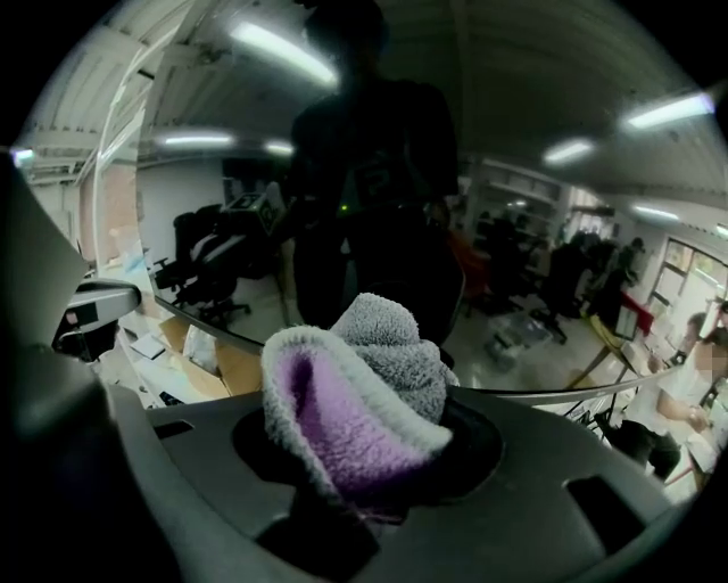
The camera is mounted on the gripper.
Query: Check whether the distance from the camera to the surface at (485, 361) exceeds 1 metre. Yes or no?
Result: yes
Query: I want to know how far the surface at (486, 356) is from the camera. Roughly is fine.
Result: 135 centimetres
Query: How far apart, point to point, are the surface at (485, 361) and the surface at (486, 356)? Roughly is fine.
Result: 6 centimetres
